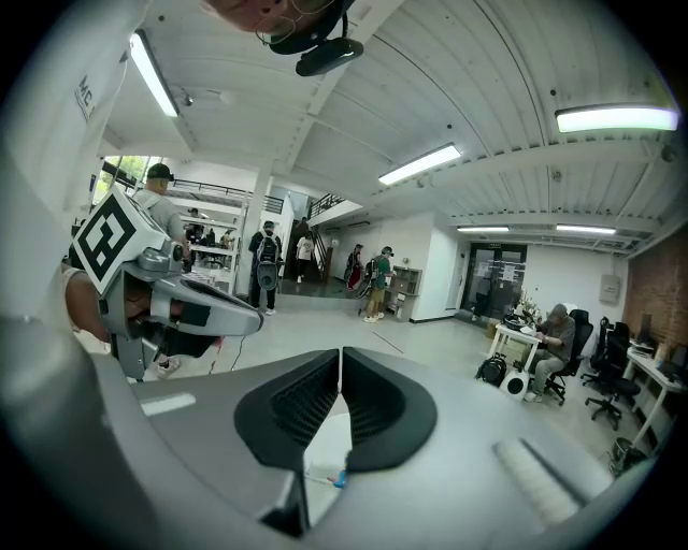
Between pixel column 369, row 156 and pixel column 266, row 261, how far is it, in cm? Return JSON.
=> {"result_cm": 218.9}
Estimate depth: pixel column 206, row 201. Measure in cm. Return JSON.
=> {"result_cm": 209.4}
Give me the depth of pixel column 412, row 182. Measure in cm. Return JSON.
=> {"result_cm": 240.5}
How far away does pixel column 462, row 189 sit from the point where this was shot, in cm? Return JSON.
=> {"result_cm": 220.1}
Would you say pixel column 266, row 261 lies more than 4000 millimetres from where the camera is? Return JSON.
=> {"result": false}
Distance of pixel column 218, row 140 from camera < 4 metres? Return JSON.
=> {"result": true}
